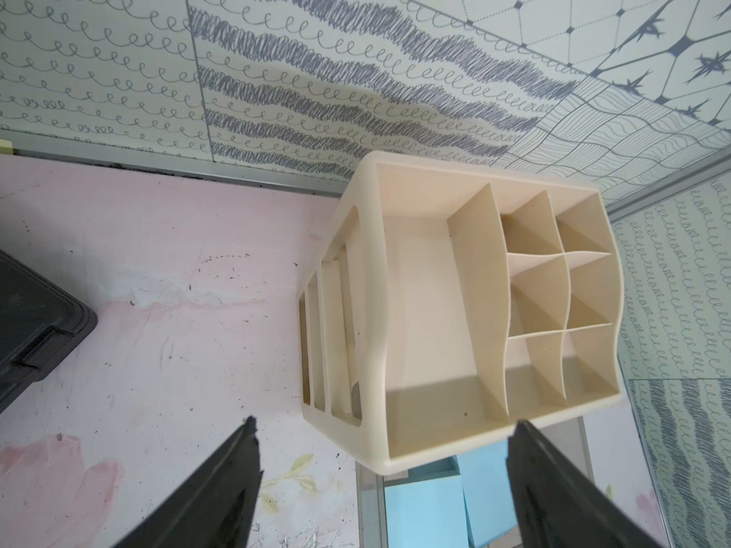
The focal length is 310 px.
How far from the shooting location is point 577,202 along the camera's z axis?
0.785ft

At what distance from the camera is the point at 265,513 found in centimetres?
34.7

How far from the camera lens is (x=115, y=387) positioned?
13.30 inches

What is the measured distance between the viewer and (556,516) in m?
0.069

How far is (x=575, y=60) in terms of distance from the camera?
31.8 cm

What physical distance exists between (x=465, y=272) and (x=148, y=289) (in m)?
0.355

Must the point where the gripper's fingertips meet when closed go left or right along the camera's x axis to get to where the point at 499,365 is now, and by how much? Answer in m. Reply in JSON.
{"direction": "right", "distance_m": 0.079}

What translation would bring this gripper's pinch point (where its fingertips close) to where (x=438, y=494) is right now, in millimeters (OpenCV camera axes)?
(50, 110, 141)

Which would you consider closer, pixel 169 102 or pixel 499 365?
pixel 499 365

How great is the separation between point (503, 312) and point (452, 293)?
43mm

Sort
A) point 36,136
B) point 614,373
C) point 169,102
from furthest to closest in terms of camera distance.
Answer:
point 36,136
point 169,102
point 614,373

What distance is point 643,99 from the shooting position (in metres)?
0.375

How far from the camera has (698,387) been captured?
0.531m

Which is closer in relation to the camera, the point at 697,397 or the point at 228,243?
the point at 228,243

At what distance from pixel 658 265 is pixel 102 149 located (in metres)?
0.963

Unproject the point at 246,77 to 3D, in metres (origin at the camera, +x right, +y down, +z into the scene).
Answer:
(-0.125, -0.195, 0.330)

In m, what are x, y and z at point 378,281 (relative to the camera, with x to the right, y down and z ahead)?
(0.007, 0.003, 0.154)

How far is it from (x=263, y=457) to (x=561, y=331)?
334mm

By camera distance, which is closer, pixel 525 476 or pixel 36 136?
pixel 525 476

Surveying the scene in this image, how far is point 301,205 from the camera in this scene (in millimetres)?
462

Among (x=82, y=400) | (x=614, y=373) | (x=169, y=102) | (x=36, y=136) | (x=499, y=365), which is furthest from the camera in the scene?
(x=36, y=136)

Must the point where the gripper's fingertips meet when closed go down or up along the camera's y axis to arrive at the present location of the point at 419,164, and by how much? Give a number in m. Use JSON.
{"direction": "up", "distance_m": 0.108}

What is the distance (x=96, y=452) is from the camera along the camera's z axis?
12.59 inches

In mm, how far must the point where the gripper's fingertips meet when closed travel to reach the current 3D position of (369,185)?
115

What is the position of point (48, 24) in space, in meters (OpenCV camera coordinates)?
(-0.273, -0.202, 0.280)

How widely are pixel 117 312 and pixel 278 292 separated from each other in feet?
0.550

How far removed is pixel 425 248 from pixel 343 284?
0.262ft
